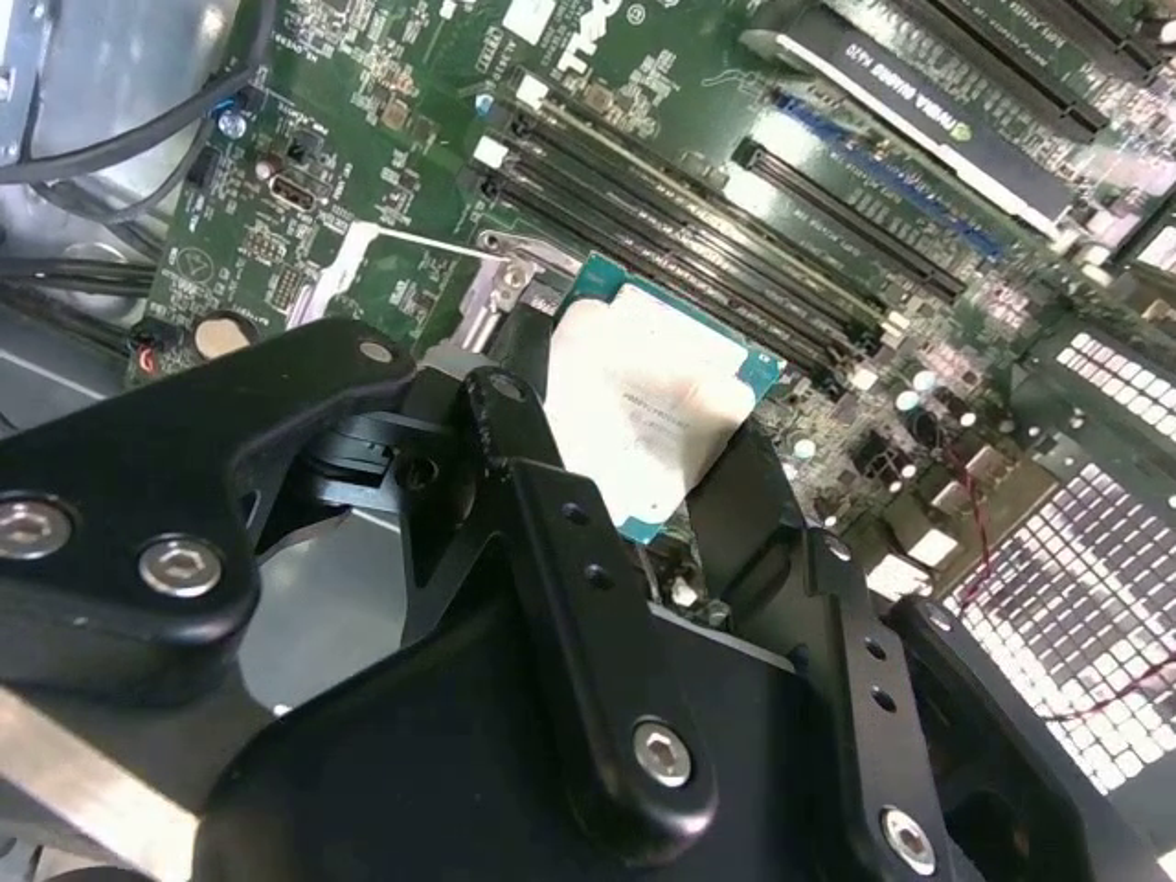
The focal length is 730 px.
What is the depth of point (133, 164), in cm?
24.8
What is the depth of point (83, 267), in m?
0.26
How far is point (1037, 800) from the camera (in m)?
0.09
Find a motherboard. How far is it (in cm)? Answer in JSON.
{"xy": [982, 179], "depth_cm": 17.1}
